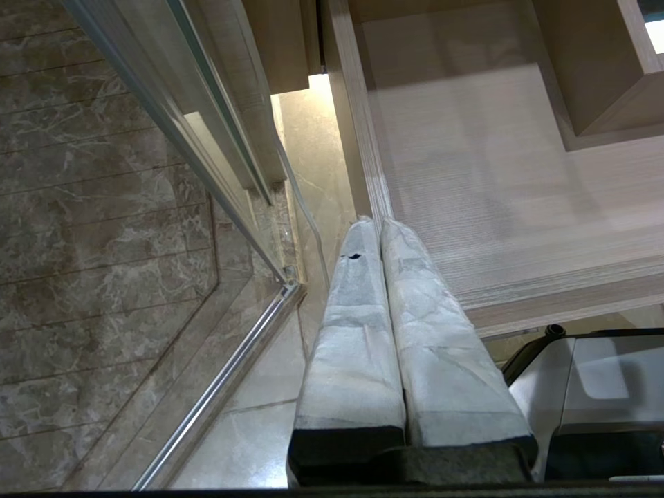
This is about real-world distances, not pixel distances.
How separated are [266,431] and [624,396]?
469 millimetres

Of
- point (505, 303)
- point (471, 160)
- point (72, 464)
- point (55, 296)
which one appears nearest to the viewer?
point (505, 303)

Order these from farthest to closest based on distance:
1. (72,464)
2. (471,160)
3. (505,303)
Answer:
(72,464)
(471,160)
(505,303)

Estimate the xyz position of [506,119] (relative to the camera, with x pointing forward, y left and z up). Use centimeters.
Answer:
(52.0, -20.1, 15.0)

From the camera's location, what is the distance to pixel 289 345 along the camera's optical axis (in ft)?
2.311

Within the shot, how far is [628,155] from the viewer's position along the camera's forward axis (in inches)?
19.94

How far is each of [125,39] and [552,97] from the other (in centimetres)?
48.3

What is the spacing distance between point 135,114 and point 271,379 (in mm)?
531

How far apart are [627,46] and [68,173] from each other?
82.0 centimetres

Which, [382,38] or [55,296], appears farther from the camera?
[55,296]

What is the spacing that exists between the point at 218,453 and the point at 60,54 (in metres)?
0.773

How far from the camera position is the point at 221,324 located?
0.684 metres

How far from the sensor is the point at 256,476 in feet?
2.104

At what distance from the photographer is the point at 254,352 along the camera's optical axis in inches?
26.68

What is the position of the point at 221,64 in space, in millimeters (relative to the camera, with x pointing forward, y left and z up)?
(449, 113, 184)

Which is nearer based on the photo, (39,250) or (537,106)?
(537,106)

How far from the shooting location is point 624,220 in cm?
48.6

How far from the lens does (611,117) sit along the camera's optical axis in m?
0.473

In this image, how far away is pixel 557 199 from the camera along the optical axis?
0.494m

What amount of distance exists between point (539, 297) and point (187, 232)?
584 millimetres

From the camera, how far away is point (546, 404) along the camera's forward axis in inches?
17.81

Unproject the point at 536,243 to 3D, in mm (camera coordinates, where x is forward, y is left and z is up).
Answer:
(481, -219, 5)

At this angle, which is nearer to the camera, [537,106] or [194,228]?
[537,106]
